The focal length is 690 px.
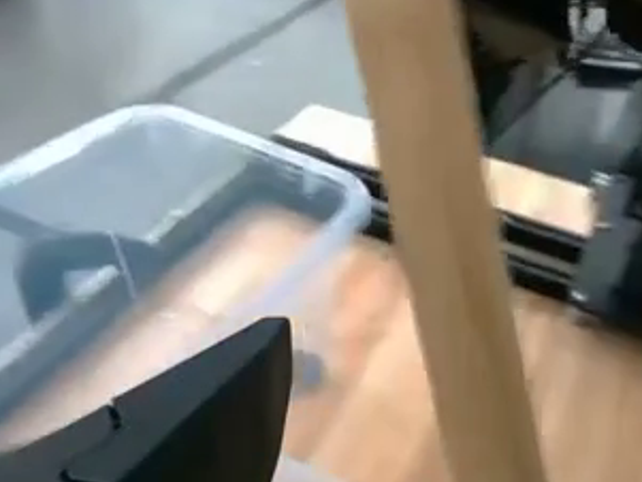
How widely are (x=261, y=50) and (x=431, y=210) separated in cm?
287.1

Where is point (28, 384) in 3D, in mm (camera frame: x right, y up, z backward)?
(-187, -94, -482)

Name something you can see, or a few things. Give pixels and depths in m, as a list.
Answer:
- wooden handle [444,239]: 0.109 m

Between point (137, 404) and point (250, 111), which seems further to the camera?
point (250, 111)

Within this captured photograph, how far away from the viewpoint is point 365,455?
449 mm

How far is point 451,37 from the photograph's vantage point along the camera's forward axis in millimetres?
109

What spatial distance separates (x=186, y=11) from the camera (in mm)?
3139

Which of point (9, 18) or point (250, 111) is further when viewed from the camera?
point (9, 18)

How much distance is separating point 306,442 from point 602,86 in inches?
88.35

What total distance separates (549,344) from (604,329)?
0.174 feet

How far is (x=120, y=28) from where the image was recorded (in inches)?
117.14

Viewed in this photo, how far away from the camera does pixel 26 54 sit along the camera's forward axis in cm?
277.4

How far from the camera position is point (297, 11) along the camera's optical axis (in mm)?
3198

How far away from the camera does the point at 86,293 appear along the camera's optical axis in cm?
53.2

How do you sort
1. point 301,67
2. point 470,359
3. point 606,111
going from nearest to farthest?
point 470,359
point 606,111
point 301,67

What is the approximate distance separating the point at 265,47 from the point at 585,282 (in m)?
2.527

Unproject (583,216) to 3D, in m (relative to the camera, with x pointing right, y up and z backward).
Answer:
(0.253, 0.024, -0.637)

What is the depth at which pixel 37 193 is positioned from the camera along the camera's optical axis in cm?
47.2
